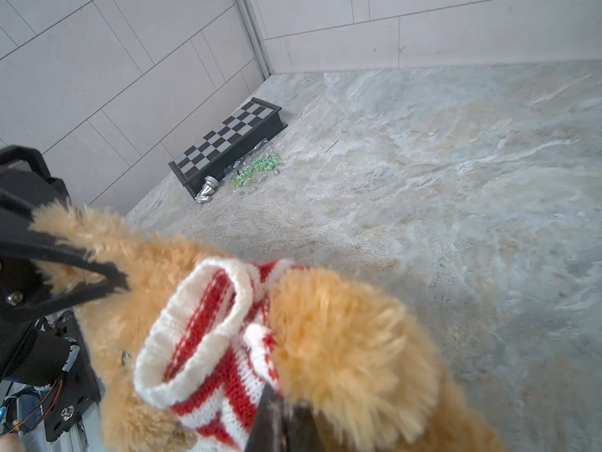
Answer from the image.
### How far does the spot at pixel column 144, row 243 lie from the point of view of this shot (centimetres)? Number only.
11.8

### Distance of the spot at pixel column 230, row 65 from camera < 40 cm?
nope

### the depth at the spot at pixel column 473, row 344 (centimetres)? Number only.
23.1

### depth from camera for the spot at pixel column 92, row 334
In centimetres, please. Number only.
12.5

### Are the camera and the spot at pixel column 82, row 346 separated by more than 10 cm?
yep

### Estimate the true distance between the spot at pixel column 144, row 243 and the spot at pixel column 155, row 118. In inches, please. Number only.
25.2

